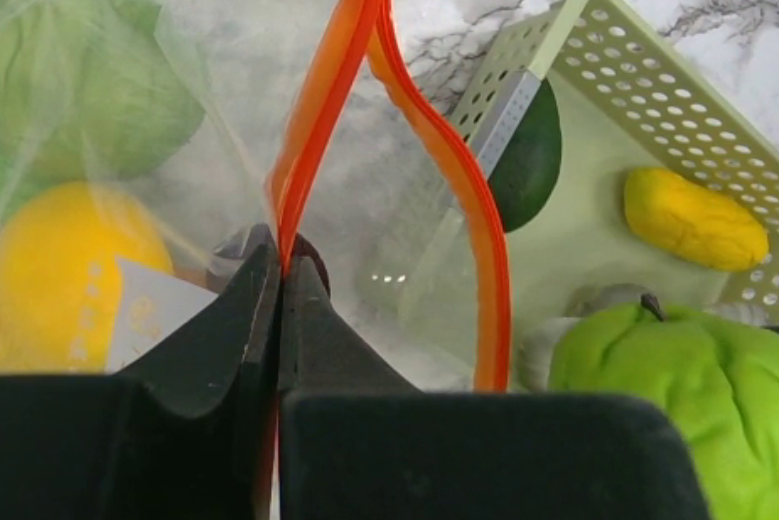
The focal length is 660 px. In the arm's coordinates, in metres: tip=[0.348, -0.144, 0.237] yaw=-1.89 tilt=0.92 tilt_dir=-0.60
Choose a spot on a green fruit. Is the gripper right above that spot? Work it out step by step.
Green fruit: pixel (736, 387)
Spot straight below the gripper: (158, 221)
Offset right in the image: about 0.103 m
Offset up in the image: about -0.029 m
Image right, in the arm's axes = (cos(yaw), sin(yaw)) = (cos(-1.89), sin(-1.89)) = (-0.314, -0.949)
Image up, in the arm's axes = (-sin(yaw), cos(yaw)) = (0.949, -0.314)
Move = offset right * image right + offset up * image up = 0.103 * (-0.314, -0.949) + (-0.029) * (0.949, -0.314) = (-0.060, -0.089) m
Target = tip + move = (0.348, -0.144) + (-0.060, -0.089) = (0.288, -0.233) m
Distance to move = sqrt((-0.060)^2 + (-0.089)^2) = 0.107 m
Lined up (within 0.02 m)? 0.107 >= 0.02, so no
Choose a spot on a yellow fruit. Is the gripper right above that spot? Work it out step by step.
Yellow fruit: pixel (671, 213)
Spot straight below the gripper: (158, 221)
Offset right in the image: about 0.314 m
Offset up in the image: about 0.002 m
Image right, in the arm's axes = (cos(yaw), sin(yaw)) = (cos(-1.89), sin(-1.89)) = (-0.314, -0.949)
Image up, in the arm's axes = (-sin(yaw), cos(yaw)) = (0.949, -0.314)
Move = offset right * image right + offset up * image up = 0.314 * (-0.314, -0.949) + 0.002 * (0.949, -0.314) = (-0.097, -0.299) m
Target = tip + move = (0.348, -0.144) + (-0.097, -0.299) = (0.251, -0.443) m
Distance to move = sqrt((-0.097)^2 + (-0.299)^2) = 0.314 m
Lined up (within 0.02 m)? 0.314 >= 0.02, so no
